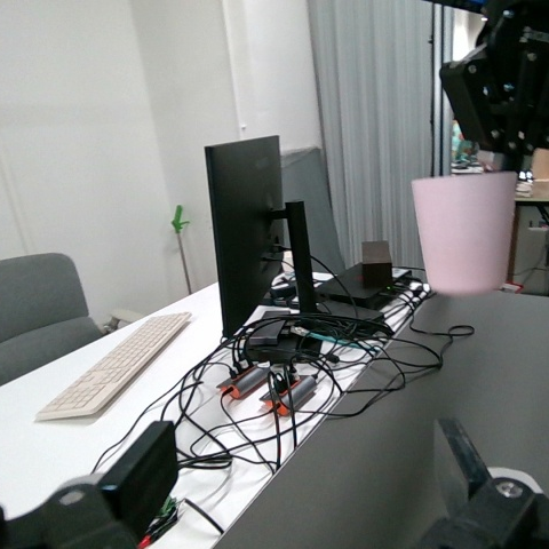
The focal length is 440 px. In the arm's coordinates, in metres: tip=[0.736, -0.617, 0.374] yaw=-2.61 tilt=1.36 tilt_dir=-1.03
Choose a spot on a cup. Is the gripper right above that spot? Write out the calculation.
Cup: pixel (464, 212)
Going straight down, the gripper lands: below the image
Error right in the image ≈ 0.112 m
Error up in the image ≈ 0.191 m
Image right, in the arm's axes = (cos(yaw), sin(yaw)) = (cos(-2.61), sin(-2.61)) = (-0.862, -0.507)
Image up, in the arm's axes = (-sin(yaw), cos(yaw)) = (0.507, -0.862)
Move = error right * image right + error up * image up = 0.112 * (-0.862, -0.507) + 0.191 * (0.507, -0.862) = (0.000, -0.221) m
Target = tip + move = (0.736, -0.617) + (0.000, -0.221) = (0.736, -0.838) m
Length of the move = sqrt(0.000^2 + (-0.221)^2) = 0.221 m
Lined up (within 0.02 m)? 0.221 >= 0.02, so no
